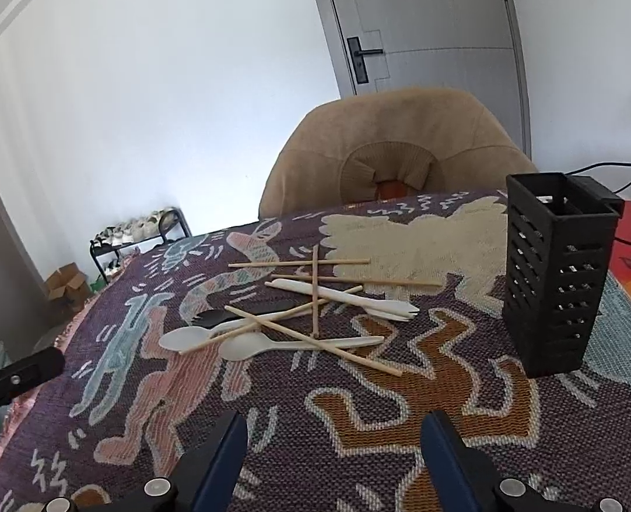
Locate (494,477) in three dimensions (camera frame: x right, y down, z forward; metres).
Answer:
(0.045, 0.053, 0.068)

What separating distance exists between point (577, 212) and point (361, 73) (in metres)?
1.535

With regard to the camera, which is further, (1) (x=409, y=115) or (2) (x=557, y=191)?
(1) (x=409, y=115)

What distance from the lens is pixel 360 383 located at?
0.245m

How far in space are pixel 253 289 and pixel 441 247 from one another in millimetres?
215

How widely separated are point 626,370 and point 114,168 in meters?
2.313

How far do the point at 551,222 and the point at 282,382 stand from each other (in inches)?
8.56

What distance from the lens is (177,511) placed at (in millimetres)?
61

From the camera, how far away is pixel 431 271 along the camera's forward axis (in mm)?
346

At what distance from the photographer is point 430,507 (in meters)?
0.150

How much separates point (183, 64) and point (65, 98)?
85.8 cm

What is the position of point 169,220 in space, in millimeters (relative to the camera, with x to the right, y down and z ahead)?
(-791, -219, 1859)

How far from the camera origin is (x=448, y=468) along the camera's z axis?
7.8 cm

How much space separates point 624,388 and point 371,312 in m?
0.214

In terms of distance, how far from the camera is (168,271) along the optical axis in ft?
1.706

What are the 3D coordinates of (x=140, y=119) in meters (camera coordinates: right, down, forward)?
(-0.950, -0.793, 1.724)

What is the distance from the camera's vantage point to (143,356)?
1.122 feet

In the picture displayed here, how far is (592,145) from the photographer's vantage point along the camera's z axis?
0.904 metres

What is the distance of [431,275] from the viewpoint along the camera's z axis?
340 millimetres

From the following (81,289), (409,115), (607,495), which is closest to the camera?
(607,495)

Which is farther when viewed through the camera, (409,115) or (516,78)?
(516,78)

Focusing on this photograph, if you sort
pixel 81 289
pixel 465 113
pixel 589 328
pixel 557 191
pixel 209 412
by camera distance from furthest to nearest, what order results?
pixel 81 289
pixel 465 113
pixel 209 412
pixel 557 191
pixel 589 328

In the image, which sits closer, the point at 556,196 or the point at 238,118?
the point at 556,196
